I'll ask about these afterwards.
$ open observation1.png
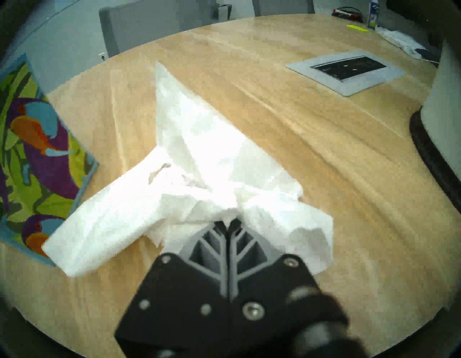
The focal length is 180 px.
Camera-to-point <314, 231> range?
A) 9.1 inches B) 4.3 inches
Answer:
B) 4.3 inches
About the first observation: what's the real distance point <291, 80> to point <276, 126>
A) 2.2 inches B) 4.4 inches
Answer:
B) 4.4 inches
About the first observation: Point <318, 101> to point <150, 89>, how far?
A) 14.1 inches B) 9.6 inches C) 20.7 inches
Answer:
B) 9.6 inches
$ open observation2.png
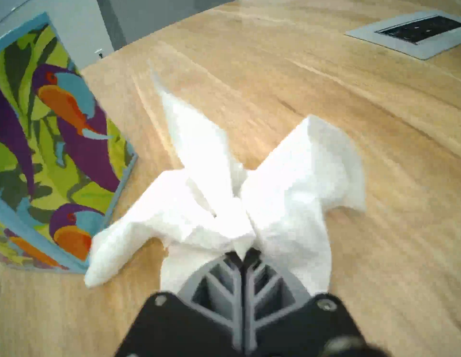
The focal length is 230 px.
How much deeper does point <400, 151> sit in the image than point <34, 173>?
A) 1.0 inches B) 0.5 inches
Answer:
A) 1.0 inches
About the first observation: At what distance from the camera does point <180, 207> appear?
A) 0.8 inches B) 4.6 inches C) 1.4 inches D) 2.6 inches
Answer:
B) 4.6 inches
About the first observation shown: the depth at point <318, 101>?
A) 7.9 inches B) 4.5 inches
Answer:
A) 7.9 inches
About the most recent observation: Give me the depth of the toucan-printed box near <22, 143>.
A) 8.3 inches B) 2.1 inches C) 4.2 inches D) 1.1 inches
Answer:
C) 4.2 inches
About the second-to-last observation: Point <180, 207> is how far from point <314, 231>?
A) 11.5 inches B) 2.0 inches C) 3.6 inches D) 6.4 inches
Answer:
C) 3.6 inches
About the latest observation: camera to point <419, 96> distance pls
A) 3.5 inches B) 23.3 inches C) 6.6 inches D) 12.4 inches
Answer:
C) 6.6 inches
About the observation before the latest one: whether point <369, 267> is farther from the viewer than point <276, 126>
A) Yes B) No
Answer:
B) No
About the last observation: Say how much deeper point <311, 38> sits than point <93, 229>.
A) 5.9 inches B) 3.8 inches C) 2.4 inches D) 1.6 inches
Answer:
A) 5.9 inches
